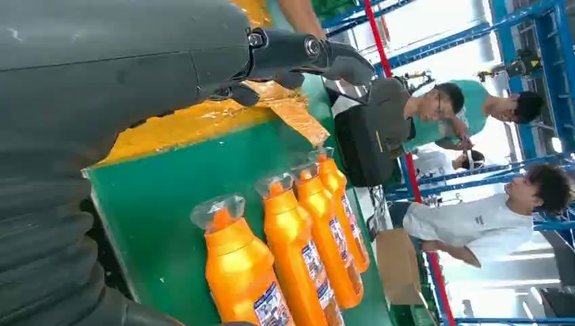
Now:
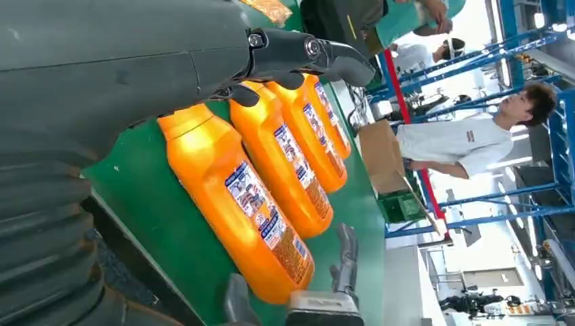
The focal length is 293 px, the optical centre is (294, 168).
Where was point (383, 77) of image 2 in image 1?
[402, 176]
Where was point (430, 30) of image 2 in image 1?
[452, 145]
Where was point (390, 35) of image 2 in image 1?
[413, 143]
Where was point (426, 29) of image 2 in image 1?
[448, 143]
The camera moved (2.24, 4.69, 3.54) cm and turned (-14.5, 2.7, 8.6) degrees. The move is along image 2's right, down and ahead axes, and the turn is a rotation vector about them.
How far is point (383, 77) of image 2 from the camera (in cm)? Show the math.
Same point in image 1: (402, 176)
Lens distortion: small
Corrected for the turn = (402, 176) rotated by (14.5, -2.7, -8.6) degrees = (384, 86)
Shift in y = 86 - 77 = 9 px, too small to triangulate
Depth ≈ 149.9 cm
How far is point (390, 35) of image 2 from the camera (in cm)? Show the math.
Same point in image 1: (413, 143)
Lens distortion: small
Corrected for the turn = (413, 143) rotated by (14.5, -2.7, -8.6) degrees = (393, 49)
Shift in y = 49 - 35 = 14 px
Pixels from centre = 49 - 168 = -119 px
Depth = (focal length × move down - pixels from centre × move ahead) / shift = (293 × 4.69 - (-119) × 3.54) / 14 = (1374.17 - (-421.26)) / 14 = 1795.43 / 14 = 128.2 cm
